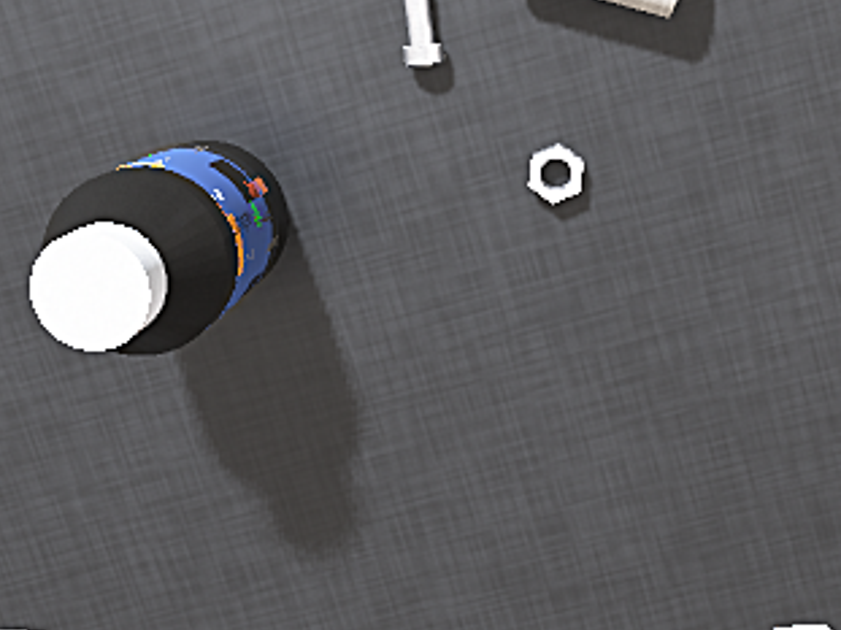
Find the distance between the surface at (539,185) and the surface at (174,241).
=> 4.8 inches
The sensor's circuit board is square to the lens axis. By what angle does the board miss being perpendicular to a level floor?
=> 74 deg
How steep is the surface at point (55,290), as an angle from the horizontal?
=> 0 deg
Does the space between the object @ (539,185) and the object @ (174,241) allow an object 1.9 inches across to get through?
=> Yes
